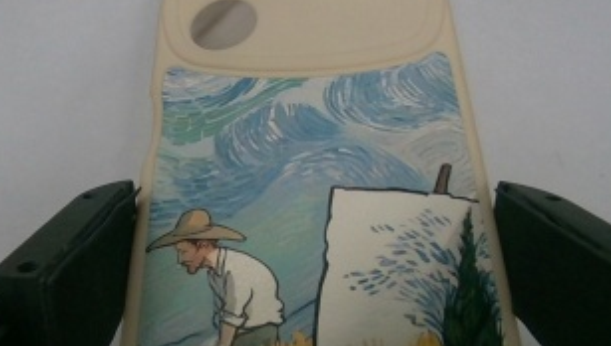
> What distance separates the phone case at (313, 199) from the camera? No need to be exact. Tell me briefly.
About 9 centimeters.
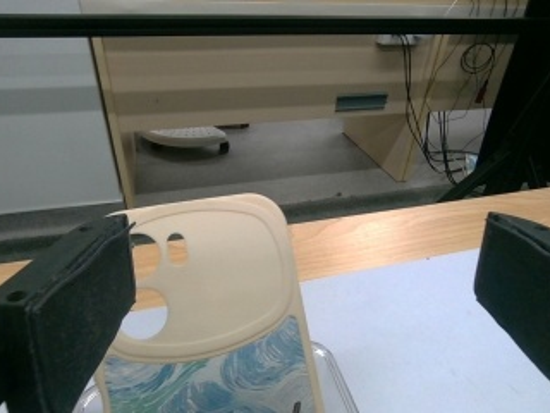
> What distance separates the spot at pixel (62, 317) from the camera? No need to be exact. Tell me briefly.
About 6 centimeters.
